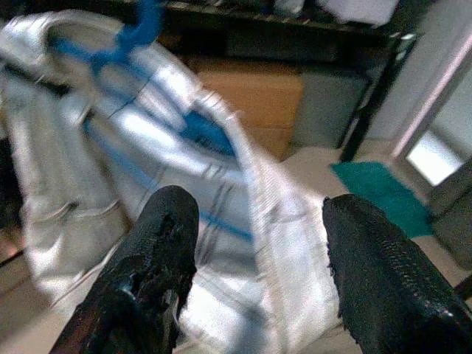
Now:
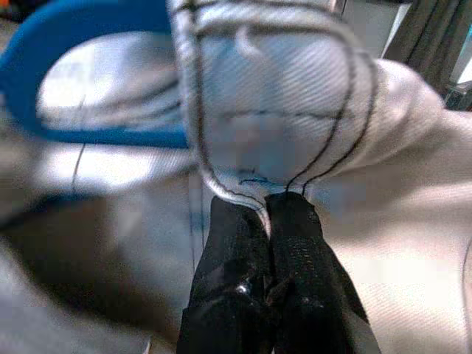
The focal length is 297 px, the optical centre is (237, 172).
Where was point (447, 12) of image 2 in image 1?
out of view
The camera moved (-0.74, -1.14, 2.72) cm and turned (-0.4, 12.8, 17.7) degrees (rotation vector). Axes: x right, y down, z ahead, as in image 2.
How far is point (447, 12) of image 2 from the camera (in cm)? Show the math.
Match in image 1: out of view, so can't triangulate
Estimated depth ≈ 88.5 cm
